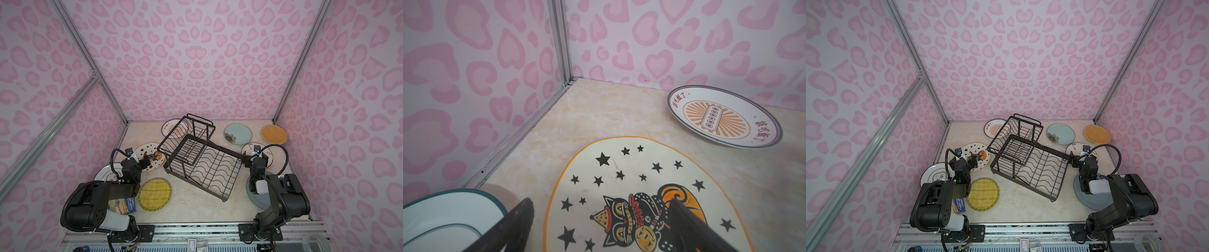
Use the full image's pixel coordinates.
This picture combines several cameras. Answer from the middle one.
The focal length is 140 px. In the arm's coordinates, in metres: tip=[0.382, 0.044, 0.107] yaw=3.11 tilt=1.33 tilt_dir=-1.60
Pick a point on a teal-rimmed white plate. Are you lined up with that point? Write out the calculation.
Teal-rimmed white plate: pixel (446, 216)
Going straight down, the gripper lands at: (596, 245)
Gap right in the picture: about -0.180 m
Gap up in the picture: about 0.026 m
Picture right, in the arm's axes = (cos(yaw), sin(yaw)) = (cos(3.11), sin(3.11)) = (-1.000, 0.032)
Picture up, in the arm's axes = (-sin(yaw), cos(yaw)) = (-0.032, -1.000)
Move = gap right * picture right + gap up * picture up = -0.180 * (-1.000, 0.032) + 0.026 * (-0.032, -1.000) = (0.179, -0.032) m
Target = tip + move = (0.382, 0.044) + (0.179, -0.032) = (0.561, 0.012) m
Length of the move = sqrt(0.179^2 + (-0.032)^2) = 0.182 m
Lined up (within 0.02 m)? 0.182 >= 0.02, so no
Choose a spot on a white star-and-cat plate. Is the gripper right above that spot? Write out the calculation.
White star-and-cat plate: pixel (631, 185)
Going straight down, the gripper lands at: (596, 245)
Gap right in the picture: about 0.050 m
Gap up in the picture: about 0.064 m
Picture right, in the arm's axes = (cos(yaw), sin(yaw)) = (cos(3.11), sin(3.11)) = (-1.000, 0.032)
Picture up, in the arm's axes = (-sin(yaw), cos(yaw)) = (-0.032, -1.000)
Move = gap right * picture right + gap up * picture up = 0.050 * (-1.000, 0.032) + 0.064 * (-0.032, -1.000) = (-0.052, -0.062) m
Target = tip + move = (0.382, 0.044) + (-0.052, -0.062) = (0.330, -0.018) m
Length of the move = sqrt((-0.052)^2 + (-0.062)^2) = 0.081 m
Lined up (within 0.02 m)? 0.081 >= 0.02, so no
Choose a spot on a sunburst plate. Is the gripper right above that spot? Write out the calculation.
Sunburst plate: pixel (723, 118)
Going straight down, the gripper lands at: (596, 245)
Gap right in the picture: about 0.281 m
Gap up in the picture: about 0.206 m
Picture right, in the arm's axes = (cos(yaw), sin(yaw)) = (cos(3.11), sin(3.11)) = (-1.000, 0.032)
Picture up, in the arm's axes = (-sin(yaw), cos(yaw)) = (-0.032, -1.000)
Move = gap right * picture right + gap up * picture up = 0.281 * (-1.000, 0.032) + 0.206 * (-0.032, -1.000) = (-0.288, -0.197) m
Target = tip + move = (0.382, 0.044) + (-0.288, -0.197) = (0.094, -0.153) m
Length of the move = sqrt((-0.288)^2 + (-0.197)^2) = 0.349 m
Lined up (within 0.02 m)? 0.349 >= 0.02, so no
